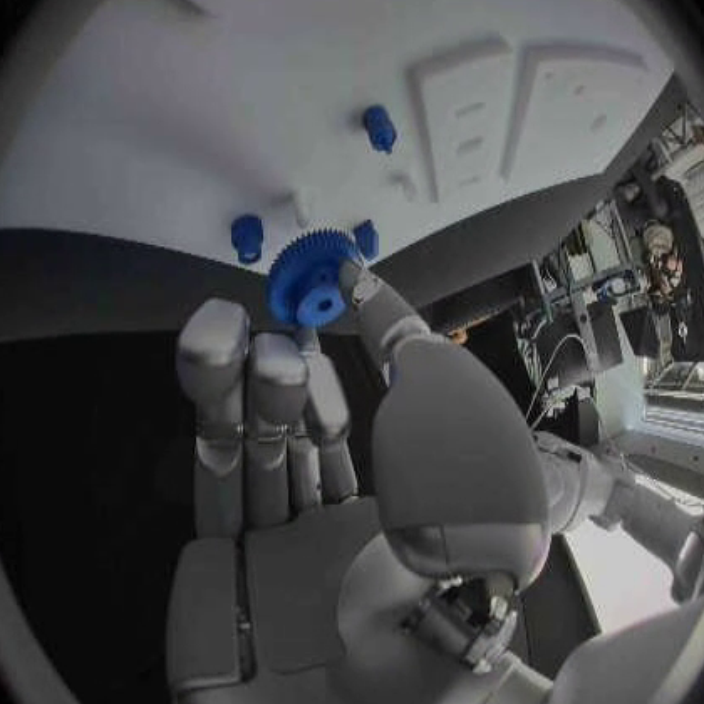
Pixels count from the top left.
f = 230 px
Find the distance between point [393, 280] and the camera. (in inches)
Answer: 13.8 inches.
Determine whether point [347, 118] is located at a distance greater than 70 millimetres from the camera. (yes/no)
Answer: Yes.
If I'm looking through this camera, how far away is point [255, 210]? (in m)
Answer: 0.125 metres.
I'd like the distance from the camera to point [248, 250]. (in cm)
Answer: 12.7 centimetres.
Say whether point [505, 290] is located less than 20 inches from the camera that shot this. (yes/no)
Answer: No.
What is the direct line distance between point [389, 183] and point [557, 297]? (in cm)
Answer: 115.6 centimetres.
